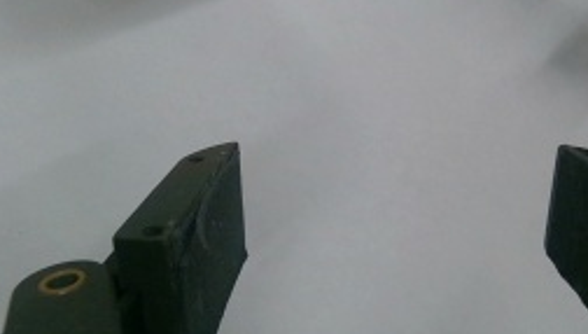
Which is farther from the spot the photo was taken from, point <381, 57> or point <94, 321>?
point <381, 57>
I need to know which is nearer the camera, point <232, 304> or point <390, 94>.
point <232, 304>
What is the distance between the camera and point <68, 145> in cm? Digits only.
16.0
Which is closer: point <516, 190>, point <250, 216>?
point <250, 216>
Report the point-to-point distance between point <232, 304> and point <68, 145>. Use cm. Digits only.
6.8
